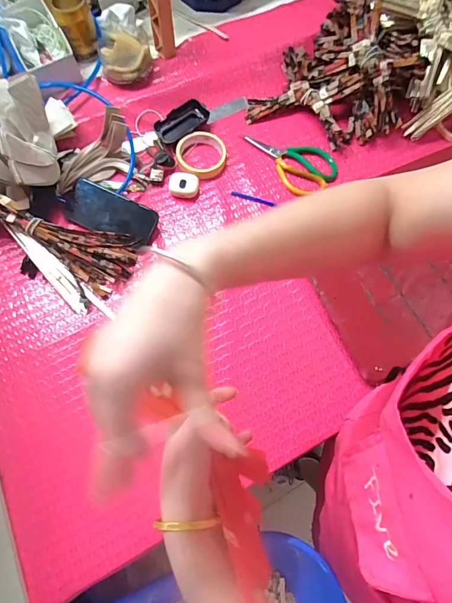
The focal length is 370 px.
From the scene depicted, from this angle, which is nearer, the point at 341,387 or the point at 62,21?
the point at 341,387

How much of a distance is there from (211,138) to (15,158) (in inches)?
13.46

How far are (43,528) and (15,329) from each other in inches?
11.62

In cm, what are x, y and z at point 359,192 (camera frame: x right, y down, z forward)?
(10.3, -8.4, 29.5)

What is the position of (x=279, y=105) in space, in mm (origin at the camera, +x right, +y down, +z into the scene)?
(102, -378, 733)

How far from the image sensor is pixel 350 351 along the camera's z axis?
0.58 m

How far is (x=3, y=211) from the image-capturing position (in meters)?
0.57

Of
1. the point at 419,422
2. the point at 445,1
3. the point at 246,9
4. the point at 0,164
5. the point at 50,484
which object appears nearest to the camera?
the point at 419,422

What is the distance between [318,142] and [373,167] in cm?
11.4

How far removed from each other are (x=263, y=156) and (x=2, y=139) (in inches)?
17.26

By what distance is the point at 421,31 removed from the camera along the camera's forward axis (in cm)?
65.9

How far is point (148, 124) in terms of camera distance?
0.72m

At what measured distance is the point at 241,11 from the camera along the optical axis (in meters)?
0.79

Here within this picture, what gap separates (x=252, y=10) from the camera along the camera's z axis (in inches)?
31.34

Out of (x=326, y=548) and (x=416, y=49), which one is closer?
(x=326, y=548)

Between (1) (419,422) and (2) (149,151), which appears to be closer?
(1) (419,422)

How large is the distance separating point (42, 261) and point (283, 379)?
1.423 ft

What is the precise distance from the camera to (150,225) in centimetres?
62.9

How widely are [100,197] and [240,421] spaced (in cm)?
43.9

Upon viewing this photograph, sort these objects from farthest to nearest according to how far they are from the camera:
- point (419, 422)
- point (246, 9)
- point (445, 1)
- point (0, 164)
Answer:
point (246, 9) > point (445, 1) > point (0, 164) > point (419, 422)

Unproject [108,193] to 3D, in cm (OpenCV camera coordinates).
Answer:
(-20.4, -18.5, 63.6)

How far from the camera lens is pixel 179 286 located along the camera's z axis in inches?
7.89

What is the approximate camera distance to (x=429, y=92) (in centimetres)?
70.7
